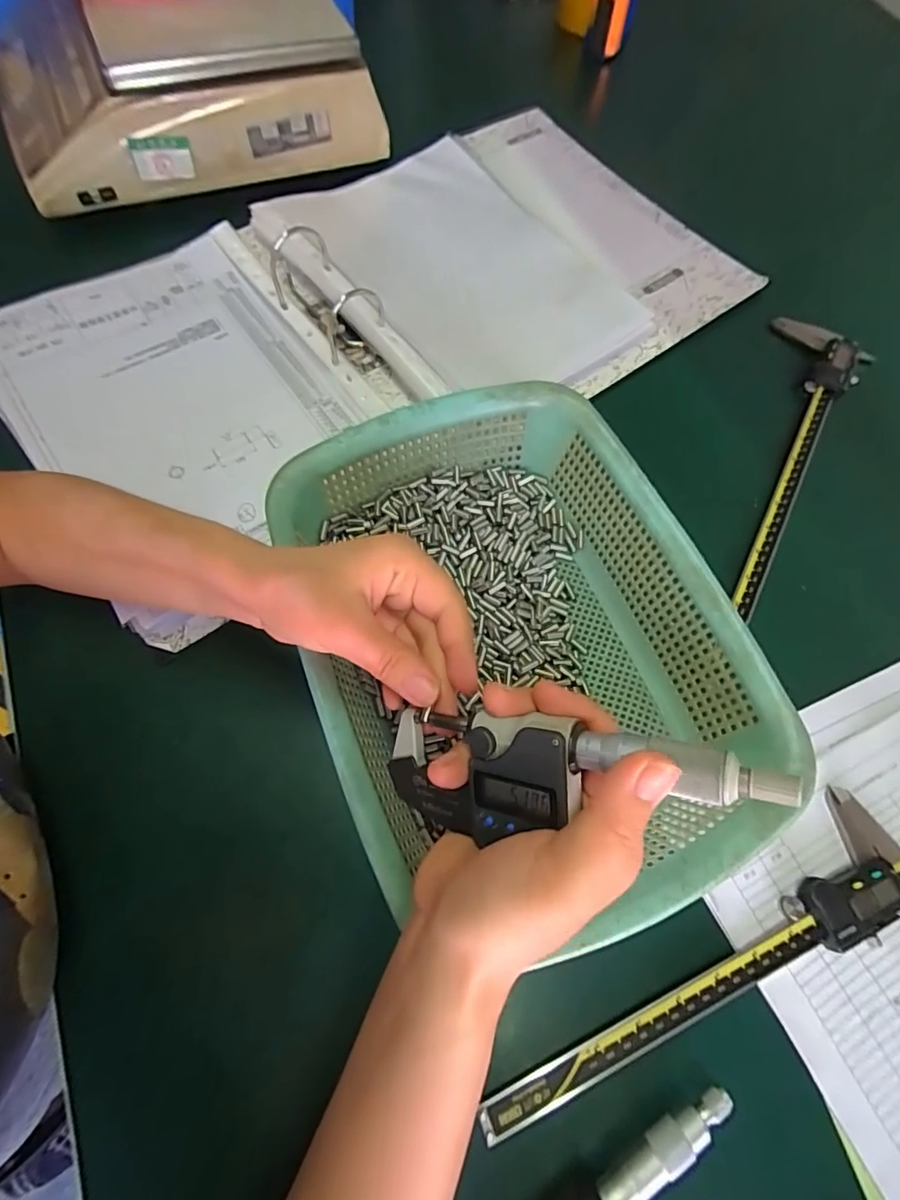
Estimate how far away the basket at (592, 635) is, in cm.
31.2
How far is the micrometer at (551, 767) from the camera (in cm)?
19.9
